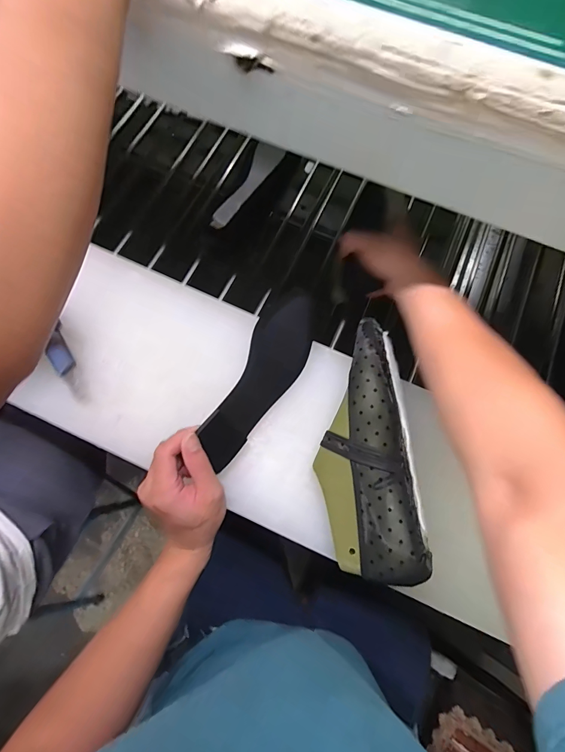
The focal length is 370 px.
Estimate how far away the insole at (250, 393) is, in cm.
45.5
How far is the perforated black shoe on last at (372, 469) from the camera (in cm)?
42.4
